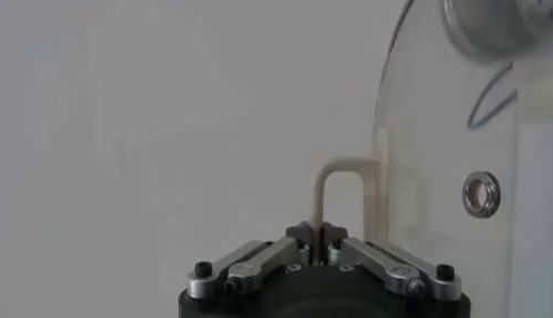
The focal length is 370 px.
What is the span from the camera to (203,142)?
562 millimetres

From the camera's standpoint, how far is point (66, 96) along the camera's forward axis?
22.53 inches

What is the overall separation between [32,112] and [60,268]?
248 millimetres

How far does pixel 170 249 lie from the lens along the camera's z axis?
576 mm

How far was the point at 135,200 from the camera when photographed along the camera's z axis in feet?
1.894

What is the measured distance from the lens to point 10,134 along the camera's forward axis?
587mm

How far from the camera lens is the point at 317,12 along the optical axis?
1.756ft

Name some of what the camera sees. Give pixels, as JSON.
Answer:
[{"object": "glass lid", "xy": [526, 228]}]

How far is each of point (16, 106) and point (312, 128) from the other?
0.463 m

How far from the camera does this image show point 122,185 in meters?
0.578

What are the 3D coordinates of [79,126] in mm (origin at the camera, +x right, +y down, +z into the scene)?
(-302, -50, 575)

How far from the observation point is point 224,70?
1.797 ft

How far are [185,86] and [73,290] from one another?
368 mm

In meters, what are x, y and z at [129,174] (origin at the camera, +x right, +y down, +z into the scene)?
(-0.225, 0.023, 0.576)

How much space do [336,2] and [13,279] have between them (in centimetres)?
66.4
